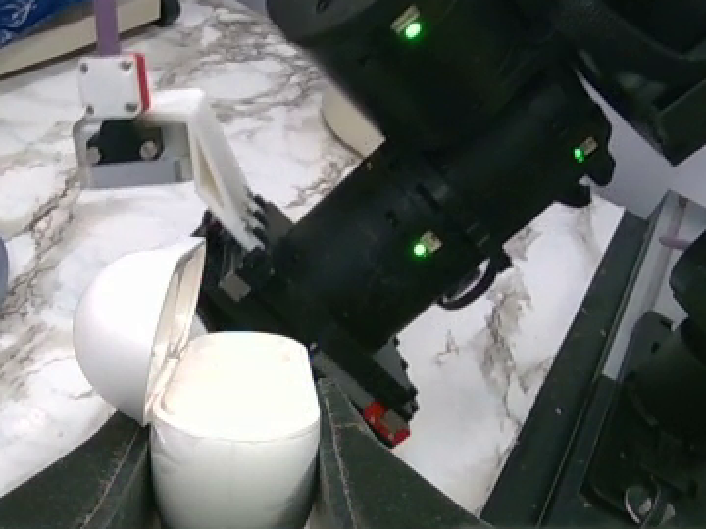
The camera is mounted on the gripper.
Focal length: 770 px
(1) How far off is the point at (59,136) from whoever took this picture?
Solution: The camera sees the point at (59,136) at a depth of 51.9 cm.
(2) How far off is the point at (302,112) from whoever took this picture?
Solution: The camera sees the point at (302,112) at a depth of 65.1 cm.
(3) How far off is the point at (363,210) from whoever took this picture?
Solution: The camera sees the point at (363,210) at a depth of 26.5 cm.
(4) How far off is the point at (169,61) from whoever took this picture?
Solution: The camera sees the point at (169,61) at a depth of 64.6 cm.
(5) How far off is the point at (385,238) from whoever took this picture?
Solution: The camera sees the point at (385,238) at a depth of 26.2 cm.
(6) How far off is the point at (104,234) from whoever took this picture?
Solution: The camera sees the point at (104,234) at a depth of 46.1 cm.
